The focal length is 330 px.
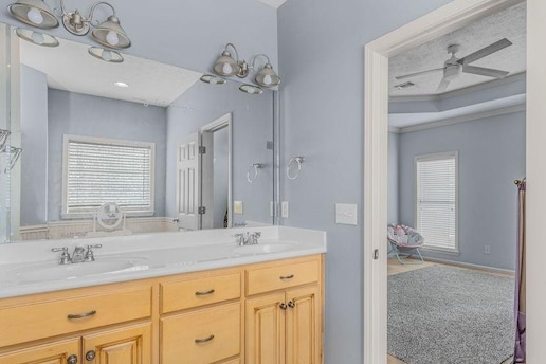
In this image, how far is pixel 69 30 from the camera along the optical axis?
187cm

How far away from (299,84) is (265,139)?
485 mm

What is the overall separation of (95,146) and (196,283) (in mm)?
1007

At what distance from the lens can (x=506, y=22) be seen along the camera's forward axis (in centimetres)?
282

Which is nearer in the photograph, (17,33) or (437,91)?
(17,33)

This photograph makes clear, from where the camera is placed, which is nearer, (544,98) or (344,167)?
(544,98)

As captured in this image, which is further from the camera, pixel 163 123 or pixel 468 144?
pixel 468 144

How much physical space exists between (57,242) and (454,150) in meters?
5.78

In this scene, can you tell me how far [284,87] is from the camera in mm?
2542

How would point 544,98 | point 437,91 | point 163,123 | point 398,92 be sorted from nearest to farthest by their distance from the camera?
point 544,98, point 163,123, point 437,91, point 398,92

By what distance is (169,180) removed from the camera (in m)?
2.19

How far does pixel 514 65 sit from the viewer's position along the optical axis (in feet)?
12.4

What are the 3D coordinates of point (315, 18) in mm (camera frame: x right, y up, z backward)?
(291, 1089, -2229)

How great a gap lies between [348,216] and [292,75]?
1145mm

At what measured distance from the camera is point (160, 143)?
2175 mm

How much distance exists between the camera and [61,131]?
6.20 feet

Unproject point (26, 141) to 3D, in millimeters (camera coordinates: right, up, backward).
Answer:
(-1230, 202, -1761)

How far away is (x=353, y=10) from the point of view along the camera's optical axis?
1.95 meters

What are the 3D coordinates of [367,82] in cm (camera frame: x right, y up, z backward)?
(53, 55, -182)

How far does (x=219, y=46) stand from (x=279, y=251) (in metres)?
1.48

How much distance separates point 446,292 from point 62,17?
4452 millimetres

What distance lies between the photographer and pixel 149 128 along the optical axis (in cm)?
215

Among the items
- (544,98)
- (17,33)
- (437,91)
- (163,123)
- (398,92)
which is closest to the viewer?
(544,98)
